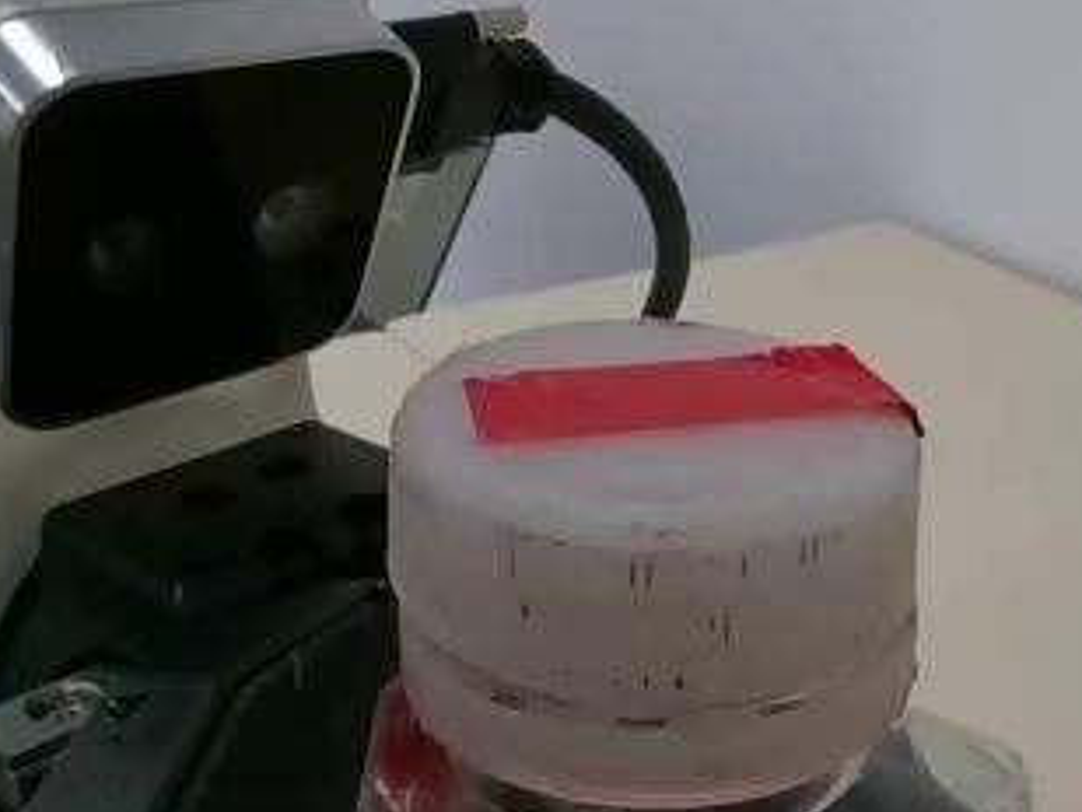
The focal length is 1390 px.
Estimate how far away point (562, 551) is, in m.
0.088
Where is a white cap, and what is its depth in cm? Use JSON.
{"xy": [646, 551], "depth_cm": 8.7}
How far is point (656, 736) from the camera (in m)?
0.093
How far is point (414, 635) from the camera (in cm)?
10.0
